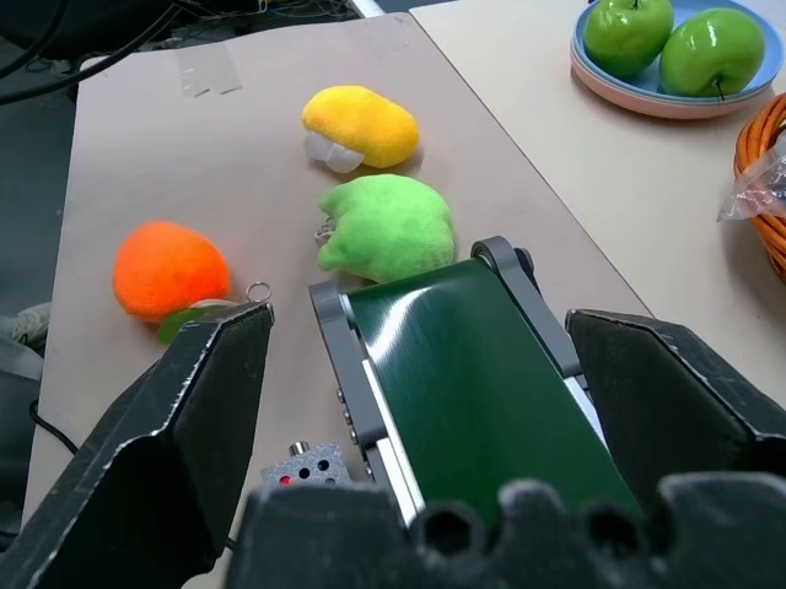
[request] How much is the width of the yellow toy near (360,127), in centimeters? Use a full sentence.
[reply] Edge to edge, the yellow toy near (360,127) spans 6.2 centimetres.
[request] Can u tell how long the yellow toy near (360,127) is
Report lengths in centimeters. Use a full sentence.
[reply] Tip to tip, the yellow toy near (360,127) measures about 8.9 centimetres.
